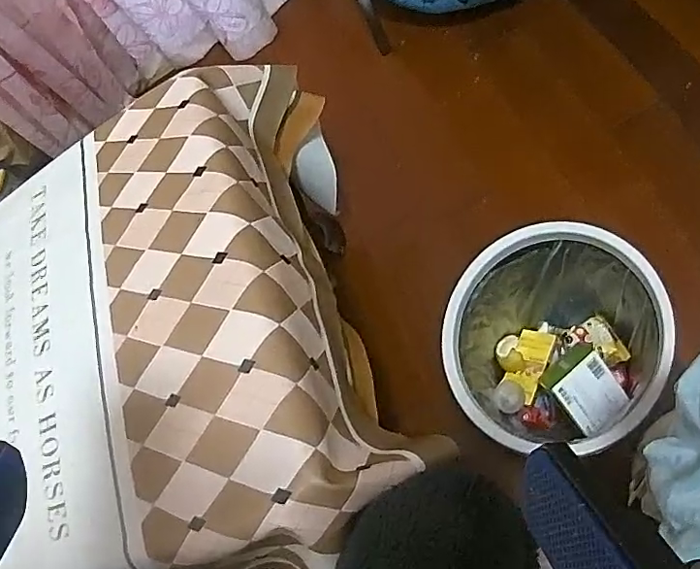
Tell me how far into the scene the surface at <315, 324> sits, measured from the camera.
59.6 centimetres.
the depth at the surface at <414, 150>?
109.1 centimetres.
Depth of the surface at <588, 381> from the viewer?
64.3 centimetres.
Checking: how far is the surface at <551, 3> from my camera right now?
110.5 centimetres.
